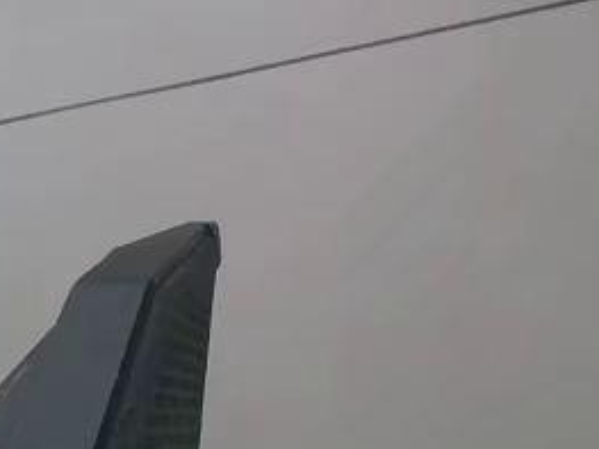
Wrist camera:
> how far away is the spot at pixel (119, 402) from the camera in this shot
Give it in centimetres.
6.7 centimetres
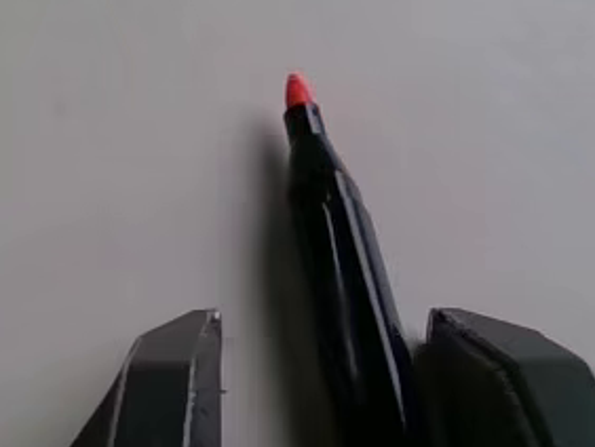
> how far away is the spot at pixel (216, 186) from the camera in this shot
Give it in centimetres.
11.9 centimetres
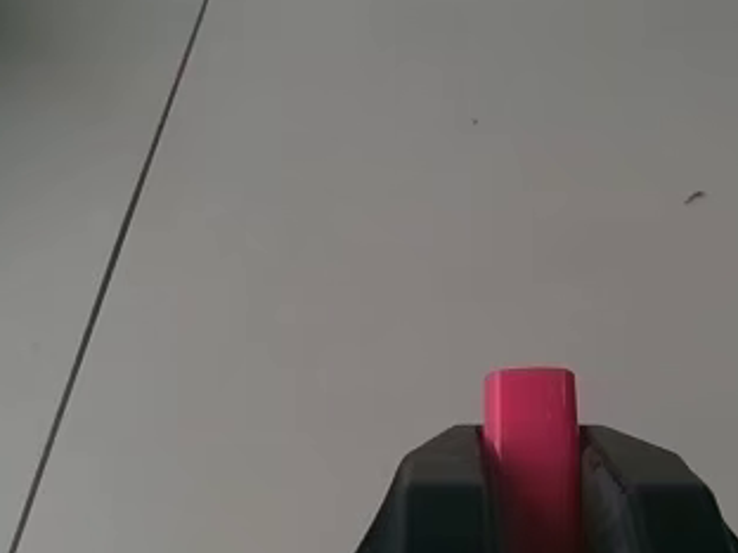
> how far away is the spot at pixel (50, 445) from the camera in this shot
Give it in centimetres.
21.6 centimetres
